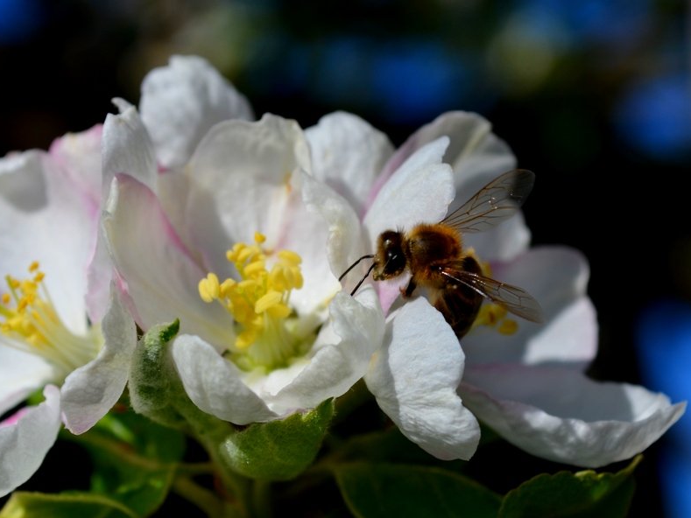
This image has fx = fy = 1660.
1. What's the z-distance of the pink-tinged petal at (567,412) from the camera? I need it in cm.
13.1 centimetres or so.
